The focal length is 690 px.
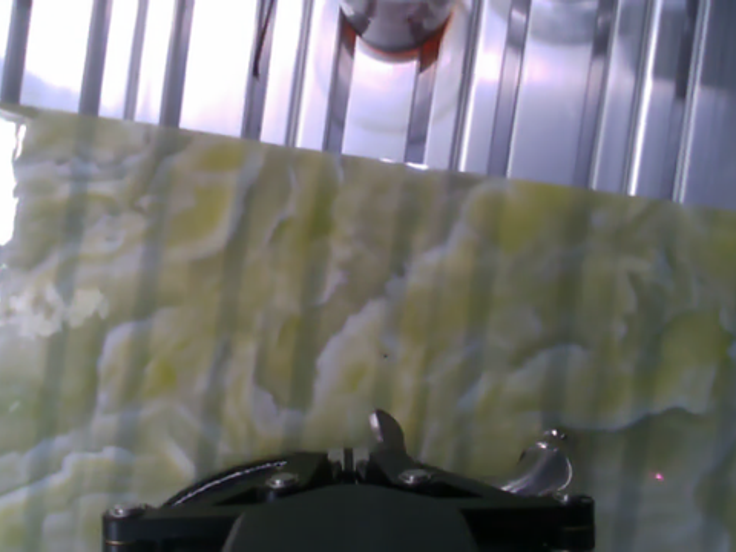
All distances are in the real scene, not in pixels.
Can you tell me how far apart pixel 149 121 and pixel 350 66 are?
0.100 meters

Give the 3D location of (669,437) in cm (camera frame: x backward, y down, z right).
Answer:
(-32.5, 7.5, 14.0)

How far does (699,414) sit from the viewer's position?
0.324 m

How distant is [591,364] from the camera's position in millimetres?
326

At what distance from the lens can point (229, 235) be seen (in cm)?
33.2

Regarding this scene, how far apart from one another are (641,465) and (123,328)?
253 millimetres

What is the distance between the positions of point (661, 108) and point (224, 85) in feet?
0.678

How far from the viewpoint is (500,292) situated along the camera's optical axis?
328 millimetres

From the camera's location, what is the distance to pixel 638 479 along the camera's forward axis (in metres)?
0.326

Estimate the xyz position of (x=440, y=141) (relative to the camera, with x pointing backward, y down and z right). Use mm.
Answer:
(-329, -64, 35)

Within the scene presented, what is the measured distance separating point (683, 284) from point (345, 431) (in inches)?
6.77

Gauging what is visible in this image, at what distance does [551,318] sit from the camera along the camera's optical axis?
12.87 inches

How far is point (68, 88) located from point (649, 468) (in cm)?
33.0

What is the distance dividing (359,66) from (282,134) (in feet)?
0.160

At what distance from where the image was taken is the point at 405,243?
329 millimetres

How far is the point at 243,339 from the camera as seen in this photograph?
1.089 ft

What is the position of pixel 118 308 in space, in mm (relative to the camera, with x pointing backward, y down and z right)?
(-334, 16, -120)

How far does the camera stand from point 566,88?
1.073 ft
